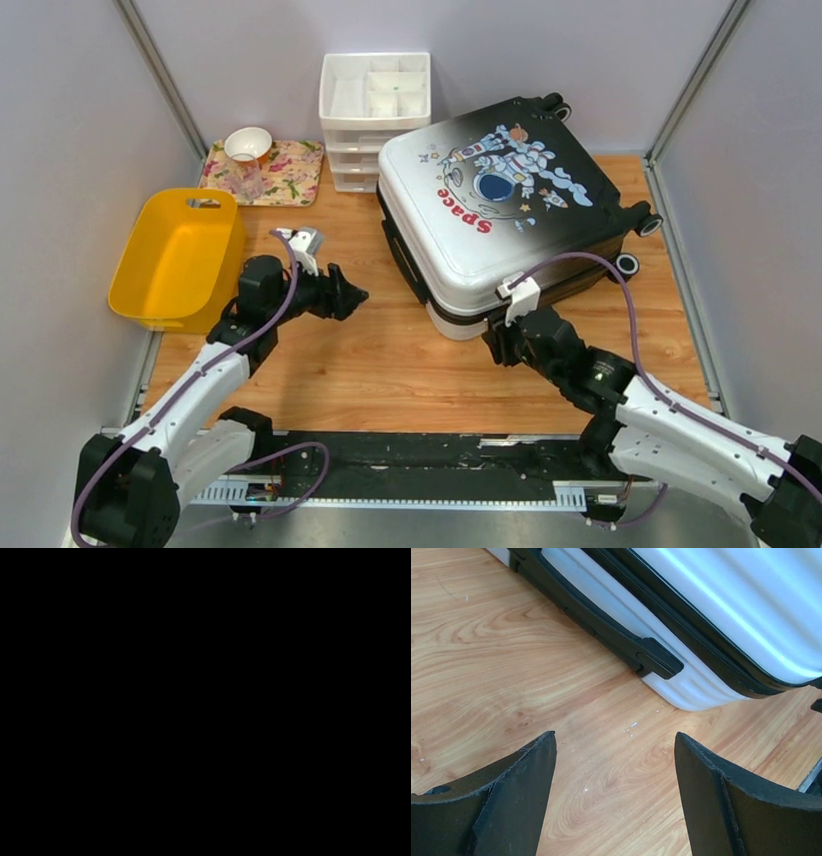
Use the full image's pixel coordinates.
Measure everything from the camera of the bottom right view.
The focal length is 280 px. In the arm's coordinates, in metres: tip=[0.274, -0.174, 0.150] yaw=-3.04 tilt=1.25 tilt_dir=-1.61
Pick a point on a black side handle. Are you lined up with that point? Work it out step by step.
Black side handle: pixel (596, 619)
Where the gripper would land if it went straight down: (557, 764)
Offset right in the image ~ 0.008 m
Offset up in the image ~ 0.119 m
Image right, in the arm's axes = (cos(yaw), sin(yaw)) = (cos(-3.04), sin(-3.04)) = (-0.995, -0.101)
Image up, in the arm's axes = (-sin(yaw), cos(yaw)) = (0.101, -0.995)
Move = offset right * image right + offset up * image up = 0.008 * (-0.995, -0.101) + 0.119 * (0.101, -0.995) = (0.004, -0.119) m
New position = tip + move = (0.274, -0.174) + (0.004, -0.119) = (0.278, -0.293) m
Distance to move = sqrt(0.004**2 + (-0.119)**2) = 0.119 m
Lined up (within 0.02 m)? 0.119 >= 0.02, so no
